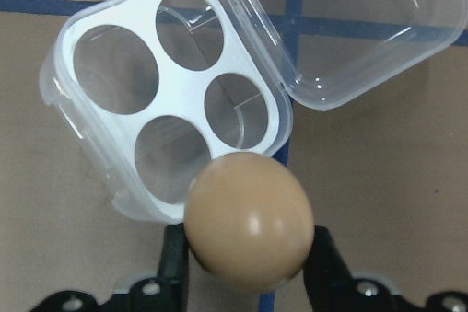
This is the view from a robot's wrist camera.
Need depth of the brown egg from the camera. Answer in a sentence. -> In this image, the depth of the brown egg is roughly 5 inches.
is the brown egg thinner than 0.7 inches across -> Nope
